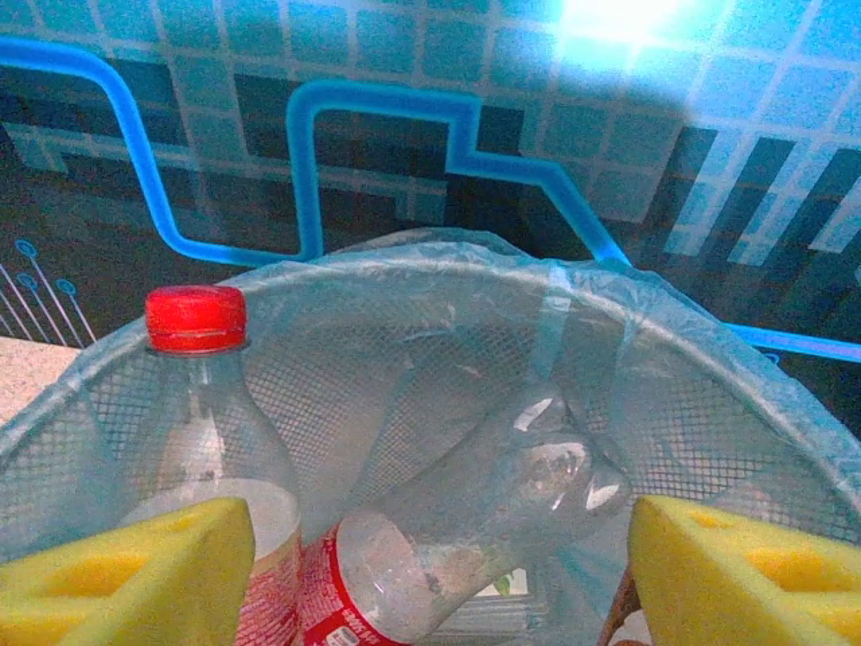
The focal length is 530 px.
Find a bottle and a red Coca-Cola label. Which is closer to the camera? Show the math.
Bottle: pixel (207, 444), depth ≈ 17.0 cm
Red Coca-Cola label: pixel (330, 618), depth ≈ 21.1 cm
Depths: 17.0 < 21.1
Closer: bottle
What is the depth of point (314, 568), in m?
0.223
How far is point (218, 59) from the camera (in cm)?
30.6
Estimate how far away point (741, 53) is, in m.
0.264
